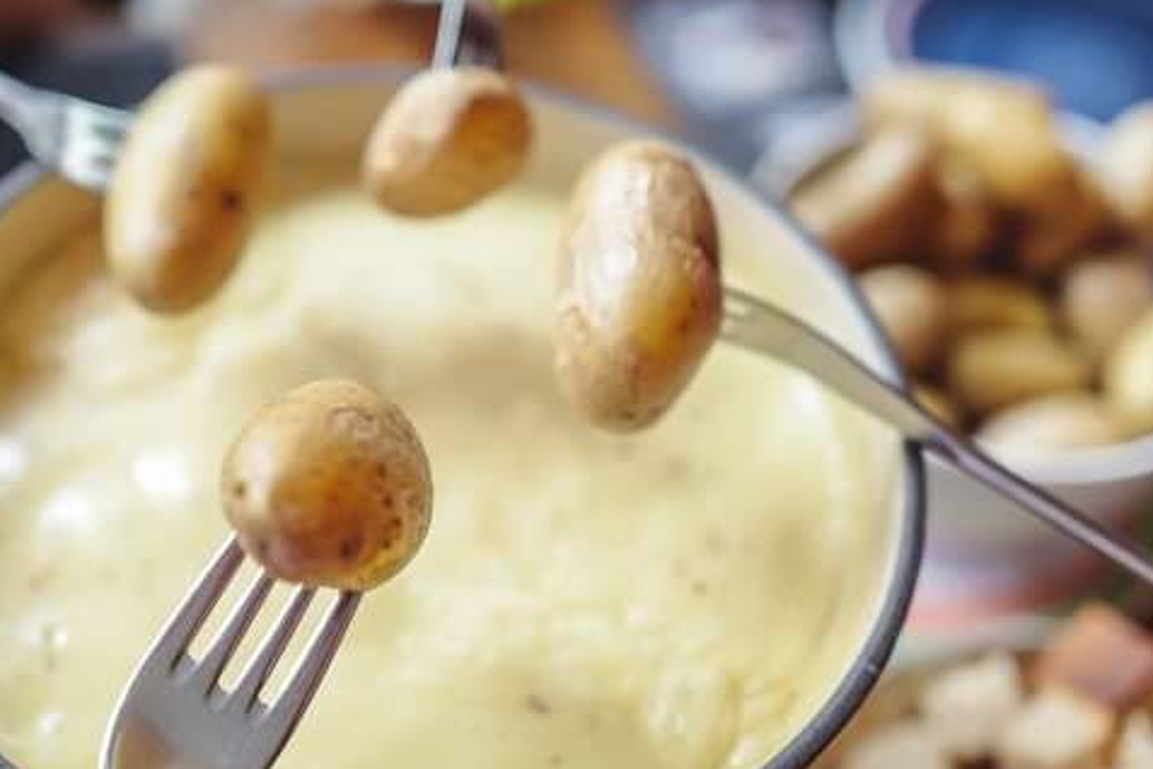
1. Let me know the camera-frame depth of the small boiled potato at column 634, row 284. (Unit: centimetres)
Approximately 42.1 cm.
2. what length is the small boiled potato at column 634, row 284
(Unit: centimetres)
Approximately 5.7 cm.
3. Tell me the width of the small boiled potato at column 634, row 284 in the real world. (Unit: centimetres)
Approximately 3.3 cm.
